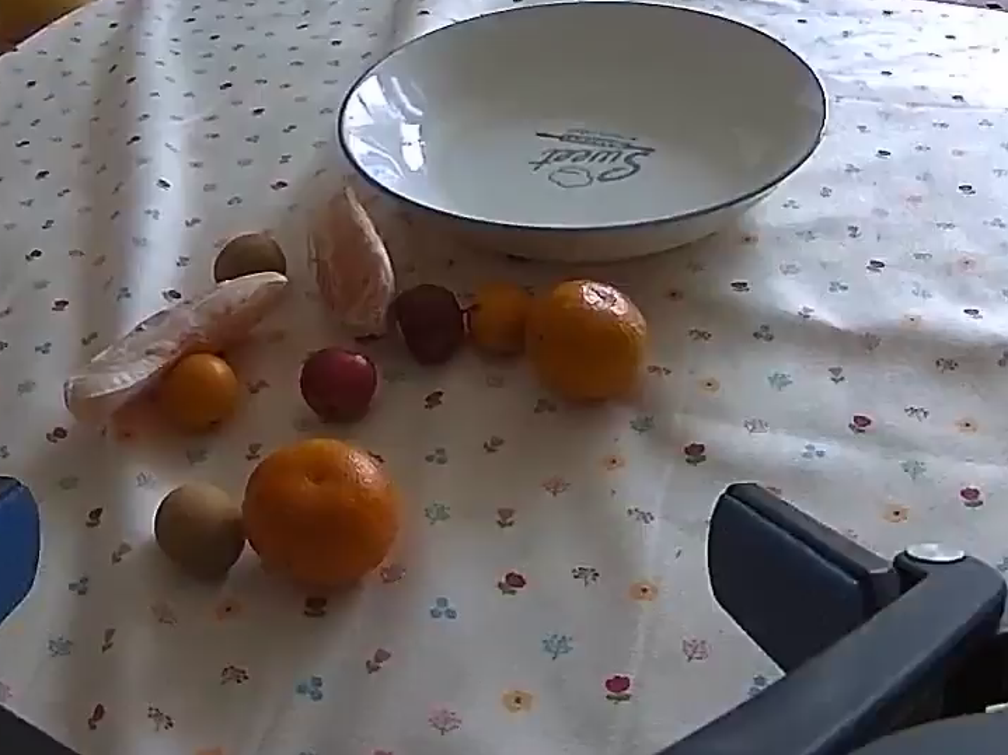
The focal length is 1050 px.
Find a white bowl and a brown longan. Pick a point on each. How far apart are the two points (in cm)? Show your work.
White bowl: at (585, 119), depth ≈ 47.8 cm
Brown longan: at (202, 532), depth ≈ 29.0 cm
Gap across the image ≈ 20.4 cm
Depth gap = 47.8 − 29.0 = 18.8 cm
Total distance = √(gap across the image² + depth gap²) = √(20.4² + 18.8²) = 27.7 cm
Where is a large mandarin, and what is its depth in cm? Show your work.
Position in the image: (321, 511)
Edges: (252, 472), (389, 552)
Apparent size = √((389 − 252)² + (552 − 472)²) = 159 px
Actual size ≈ 4.3 cm
Distance from the camera = focal length × actual size / apparent size = 1050 × 4.3 / 159 = 28.4 cm
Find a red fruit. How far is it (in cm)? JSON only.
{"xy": [339, 385], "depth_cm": 33.7}
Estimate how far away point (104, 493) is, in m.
0.328
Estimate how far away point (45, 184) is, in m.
0.518
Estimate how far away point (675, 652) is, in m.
0.250
